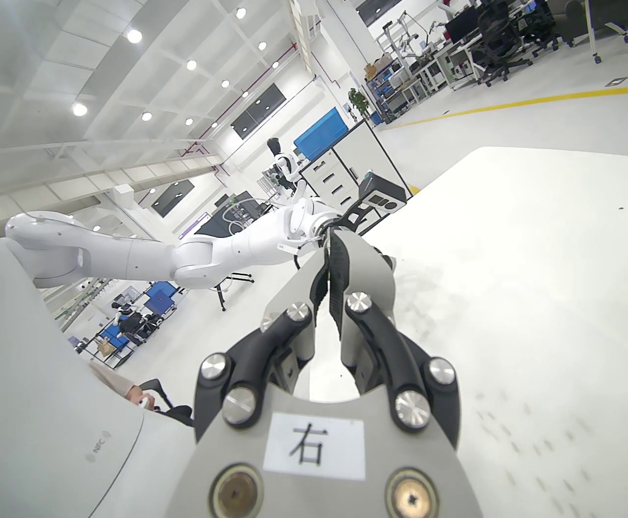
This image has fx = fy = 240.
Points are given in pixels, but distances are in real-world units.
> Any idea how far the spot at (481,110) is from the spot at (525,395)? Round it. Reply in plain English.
The distance of the spot at (481,110) from the spot at (525,395) is about 3.9m.
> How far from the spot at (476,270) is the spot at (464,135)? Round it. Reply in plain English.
From the spot at (464,135) to the spot at (476,270) it is 3.2m.
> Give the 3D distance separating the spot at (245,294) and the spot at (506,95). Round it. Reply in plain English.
The estimated distance from the spot at (506,95) to the spot at (245,294) is 4.5m.
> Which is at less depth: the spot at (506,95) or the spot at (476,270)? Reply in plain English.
Of the spot at (506,95) and the spot at (476,270), the one in front from the camera's view is the spot at (476,270).
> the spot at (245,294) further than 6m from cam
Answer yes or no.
no
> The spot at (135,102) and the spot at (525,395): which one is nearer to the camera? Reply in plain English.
Looking at the spot at (135,102) and the spot at (525,395), what sits nearer the lens is the spot at (525,395).
